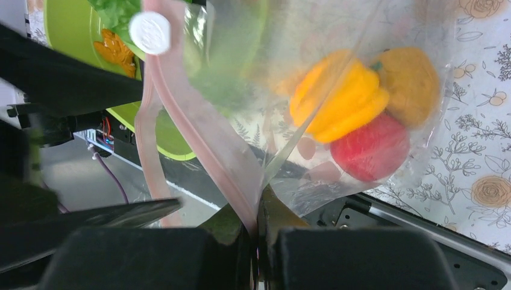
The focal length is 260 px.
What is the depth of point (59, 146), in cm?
63.4
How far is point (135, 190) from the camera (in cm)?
55.9
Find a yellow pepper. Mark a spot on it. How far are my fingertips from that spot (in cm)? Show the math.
Where the fingertips would meet: at (256, 180), depth ~ 14.9 cm
Yellow pepper: at (357, 99), depth ~ 23.4 cm
Ahead = object depth - fingertip depth = 23.4 - 14.9 = 8.5 cm
Right of the fingertips ~ 9.0 cm
Down from the fingertips ~ -6.1 cm
Distance = sqrt(ahead**2 + right**2 + down**2) = sqrt(8.5**2 + 9.0**2 + (-6.1)**2) = 13.8 cm
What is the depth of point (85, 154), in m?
0.598
